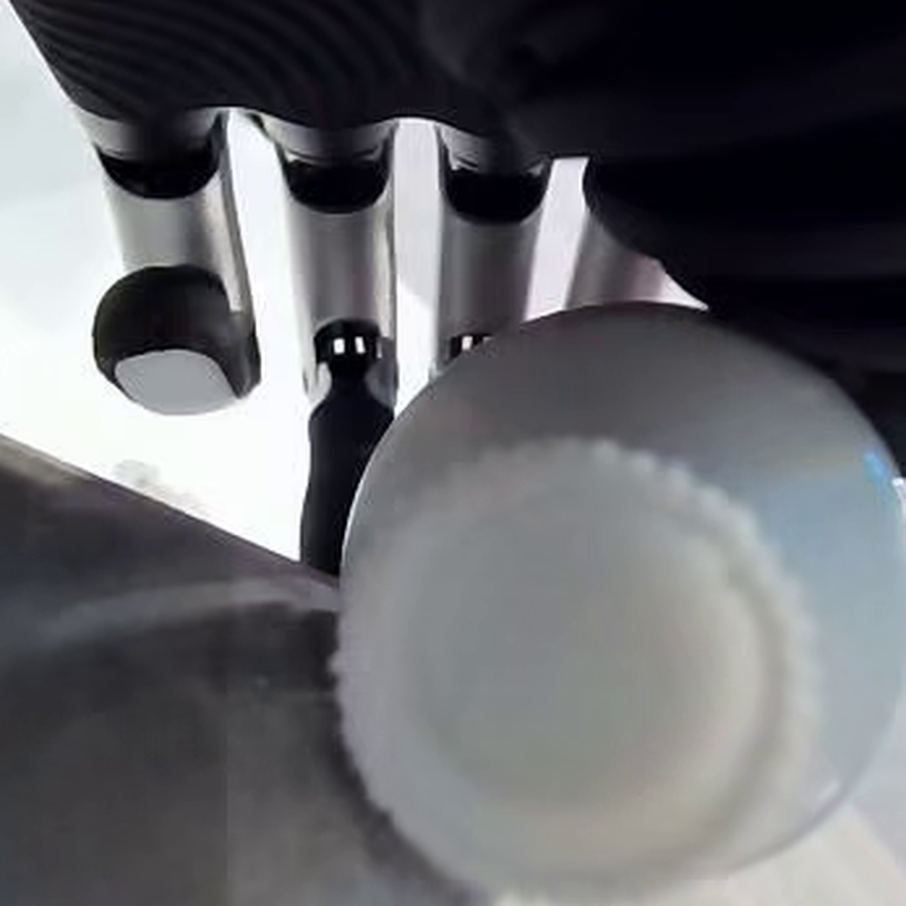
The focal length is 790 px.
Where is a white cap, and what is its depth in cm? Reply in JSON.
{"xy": [578, 687], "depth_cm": 7.1}
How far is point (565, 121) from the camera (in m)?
0.061
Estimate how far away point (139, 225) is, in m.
0.117
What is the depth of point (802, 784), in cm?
6.3
